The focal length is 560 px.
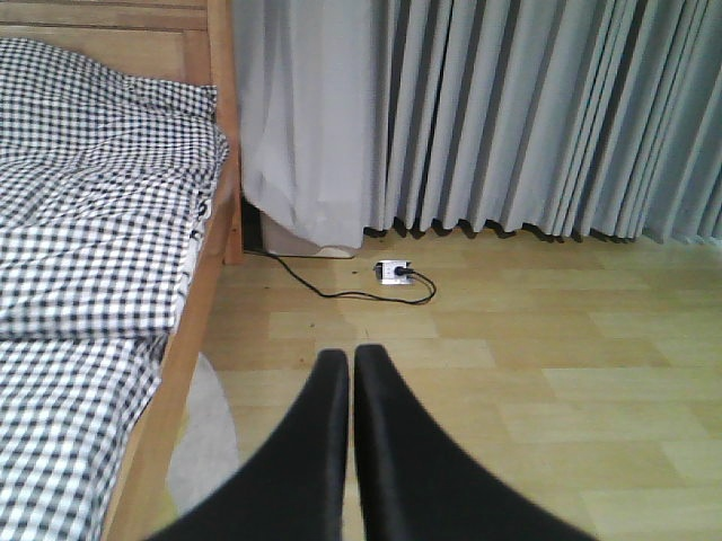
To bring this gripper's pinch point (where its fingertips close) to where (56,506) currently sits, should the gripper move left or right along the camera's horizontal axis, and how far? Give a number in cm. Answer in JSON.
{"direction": "left", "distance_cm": 29.4}

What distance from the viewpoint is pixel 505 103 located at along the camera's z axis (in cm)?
187.5

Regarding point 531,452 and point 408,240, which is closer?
point 531,452

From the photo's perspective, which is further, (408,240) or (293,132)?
(408,240)

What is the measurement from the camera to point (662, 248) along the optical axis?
2183mm

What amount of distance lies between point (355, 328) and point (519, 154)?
2.938 feet

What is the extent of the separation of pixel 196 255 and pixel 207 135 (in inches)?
19.34

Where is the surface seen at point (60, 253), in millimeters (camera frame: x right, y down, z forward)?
(-421, 6, 826)

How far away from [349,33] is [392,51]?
18.2cm

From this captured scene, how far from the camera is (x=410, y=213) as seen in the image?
2.057 metres

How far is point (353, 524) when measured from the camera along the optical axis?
3.561 ft

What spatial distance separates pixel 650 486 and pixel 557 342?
1.571 feet

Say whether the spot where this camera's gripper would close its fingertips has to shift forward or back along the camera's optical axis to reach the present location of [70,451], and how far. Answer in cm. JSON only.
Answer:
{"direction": "forward", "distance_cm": 50.5}

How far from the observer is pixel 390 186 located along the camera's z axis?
6.525 feet

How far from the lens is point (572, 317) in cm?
173.8

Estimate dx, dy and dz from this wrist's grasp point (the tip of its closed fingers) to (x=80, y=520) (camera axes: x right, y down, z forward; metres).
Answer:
(-0.273, 0.246, 0.457)

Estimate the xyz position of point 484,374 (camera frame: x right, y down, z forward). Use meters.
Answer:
(0.353, 0.332, 1.488)

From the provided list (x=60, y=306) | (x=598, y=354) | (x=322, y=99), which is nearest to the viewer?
(x=60, y=306)

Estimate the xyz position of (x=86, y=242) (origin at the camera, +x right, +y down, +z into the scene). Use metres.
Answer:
(-0.395, -0.009, 0.851)

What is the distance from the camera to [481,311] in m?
1.730

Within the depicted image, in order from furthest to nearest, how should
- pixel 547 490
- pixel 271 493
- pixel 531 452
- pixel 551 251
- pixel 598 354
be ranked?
1. pixel 551 251
2. pixel 598 354
3. pixel 531 452
4. pixel 547 490
5. pixel 271 493

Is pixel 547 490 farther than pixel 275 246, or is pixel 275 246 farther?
pixel 275 246

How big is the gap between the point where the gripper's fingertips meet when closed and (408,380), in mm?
1370

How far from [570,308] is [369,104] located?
891mm

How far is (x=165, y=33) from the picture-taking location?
1.512 metres

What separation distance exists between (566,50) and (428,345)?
1052mm

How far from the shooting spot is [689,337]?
1.680m
